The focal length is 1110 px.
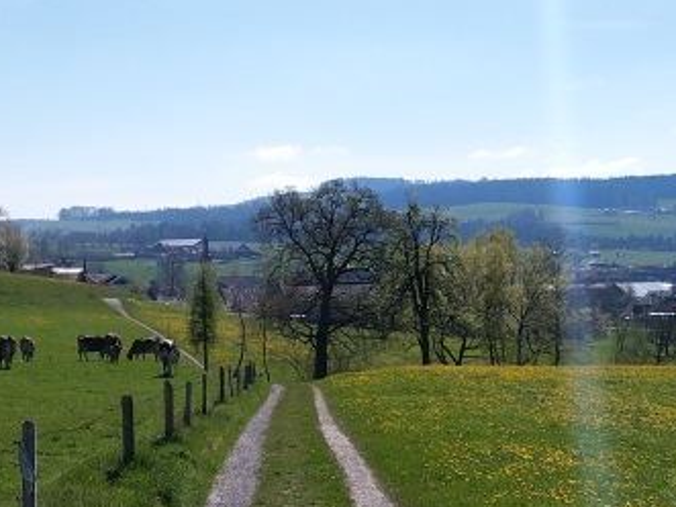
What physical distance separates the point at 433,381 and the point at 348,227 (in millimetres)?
22938

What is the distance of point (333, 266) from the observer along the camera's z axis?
72861 mm

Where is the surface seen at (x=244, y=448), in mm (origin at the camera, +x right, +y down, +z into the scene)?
(-2392, 4902, 27434)

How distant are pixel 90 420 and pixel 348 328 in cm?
4749

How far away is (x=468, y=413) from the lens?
34581 millimetres

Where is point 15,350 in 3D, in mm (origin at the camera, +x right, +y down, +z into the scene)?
(-18186, 5472, 60502)

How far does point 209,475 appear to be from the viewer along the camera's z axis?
72.3 ft

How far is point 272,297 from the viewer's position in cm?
7769

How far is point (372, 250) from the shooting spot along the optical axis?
73419mm

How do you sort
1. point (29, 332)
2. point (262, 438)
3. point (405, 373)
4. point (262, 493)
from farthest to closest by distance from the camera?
point (29, 332) > point (405, 373) > point (262, 438) > point (262, 493)

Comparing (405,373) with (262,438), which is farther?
(405,373)

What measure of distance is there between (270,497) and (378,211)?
5438 cm

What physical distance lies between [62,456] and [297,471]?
5.11m

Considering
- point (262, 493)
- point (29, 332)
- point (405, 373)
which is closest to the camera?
point (262, 493)

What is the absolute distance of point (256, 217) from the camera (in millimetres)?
74071

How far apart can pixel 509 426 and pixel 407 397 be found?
1152cm

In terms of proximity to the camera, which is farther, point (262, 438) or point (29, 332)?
point (29, 332)

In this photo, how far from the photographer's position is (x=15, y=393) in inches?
1514

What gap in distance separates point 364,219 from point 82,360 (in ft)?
71.6

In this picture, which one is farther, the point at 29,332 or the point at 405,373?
the point at 29,332

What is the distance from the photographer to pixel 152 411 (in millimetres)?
33843

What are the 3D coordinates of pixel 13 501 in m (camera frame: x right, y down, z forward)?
(-5.27, 4.03, 17.30)

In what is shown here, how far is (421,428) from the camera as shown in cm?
3030
